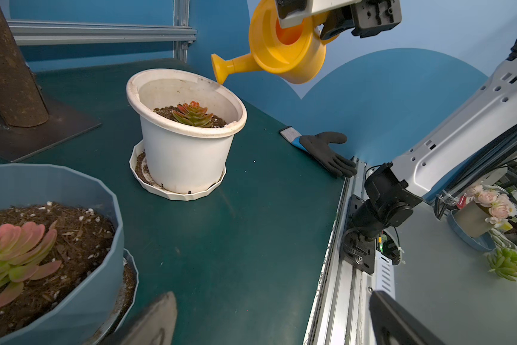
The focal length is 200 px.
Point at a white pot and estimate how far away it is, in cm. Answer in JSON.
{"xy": [182, 160], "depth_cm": 29.0}
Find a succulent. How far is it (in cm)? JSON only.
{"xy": [191, 114], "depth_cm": 30.9}
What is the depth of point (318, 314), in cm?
30.3
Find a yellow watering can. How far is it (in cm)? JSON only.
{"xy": [288, 48], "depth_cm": 27.2}
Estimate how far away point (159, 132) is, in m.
0.262
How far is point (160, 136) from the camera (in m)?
0.267
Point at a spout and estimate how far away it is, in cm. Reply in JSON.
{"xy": [221, 69], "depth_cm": 32.7}
